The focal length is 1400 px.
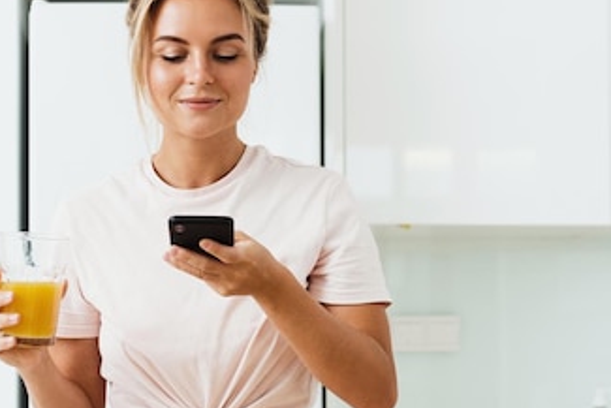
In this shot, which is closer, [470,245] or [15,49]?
[15,49]

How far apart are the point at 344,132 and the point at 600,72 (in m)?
0.57

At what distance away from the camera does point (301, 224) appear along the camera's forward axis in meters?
1.92

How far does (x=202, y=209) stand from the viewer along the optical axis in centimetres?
196

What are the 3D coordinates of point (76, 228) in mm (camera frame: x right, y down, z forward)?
(-322, 34, 1955)

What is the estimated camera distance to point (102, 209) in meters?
1.96

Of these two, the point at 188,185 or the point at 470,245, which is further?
the point at 470,245

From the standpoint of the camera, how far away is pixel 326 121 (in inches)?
111

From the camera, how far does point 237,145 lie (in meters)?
1.99

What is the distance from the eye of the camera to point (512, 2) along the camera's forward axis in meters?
3.04

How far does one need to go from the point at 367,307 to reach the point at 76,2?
1.37m

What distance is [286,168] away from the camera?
199cm

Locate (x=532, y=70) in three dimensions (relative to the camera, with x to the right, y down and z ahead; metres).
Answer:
(0.49, -0.29, 3.03)

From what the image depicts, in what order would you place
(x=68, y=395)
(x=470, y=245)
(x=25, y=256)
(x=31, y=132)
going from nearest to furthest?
(x=25, y=256) < (x=68, y=395) < (x=31, y=132) < (x=470, y=245)

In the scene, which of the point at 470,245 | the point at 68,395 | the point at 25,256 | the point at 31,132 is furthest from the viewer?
the point at 470,245

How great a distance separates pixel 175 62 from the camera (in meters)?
1.87

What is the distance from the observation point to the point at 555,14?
10.0ft

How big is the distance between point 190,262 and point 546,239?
2.07m

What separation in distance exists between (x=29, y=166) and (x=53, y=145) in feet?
0.30

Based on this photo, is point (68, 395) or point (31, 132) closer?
point (68, 395)

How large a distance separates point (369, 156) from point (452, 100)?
219 mm

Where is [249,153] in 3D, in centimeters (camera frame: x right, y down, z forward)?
(-8, -7, 200)

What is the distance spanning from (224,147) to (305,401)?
372 millimetres
